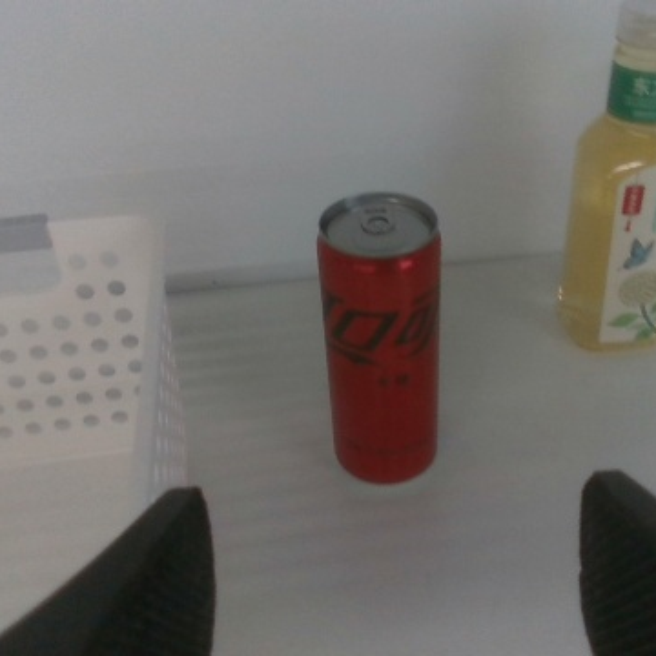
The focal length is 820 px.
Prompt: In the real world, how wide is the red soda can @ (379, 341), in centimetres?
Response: roughly 5.1 cm

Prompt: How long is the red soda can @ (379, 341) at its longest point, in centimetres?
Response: roughly 14.5 cm

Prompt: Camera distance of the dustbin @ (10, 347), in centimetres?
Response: roughly 41.0 cm

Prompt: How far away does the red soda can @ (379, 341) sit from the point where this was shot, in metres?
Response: roughly 0.359 m

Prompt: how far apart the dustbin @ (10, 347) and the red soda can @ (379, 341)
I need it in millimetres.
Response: roughly 190 mm

